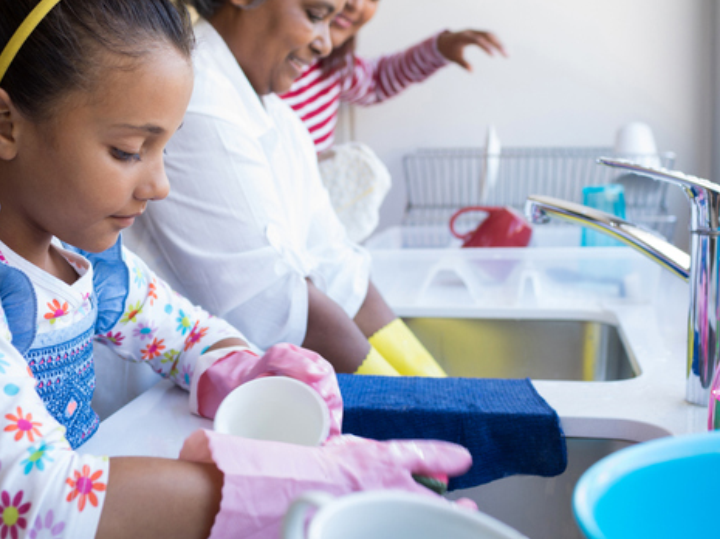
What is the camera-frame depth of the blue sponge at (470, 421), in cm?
77.2
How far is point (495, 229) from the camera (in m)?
1.893
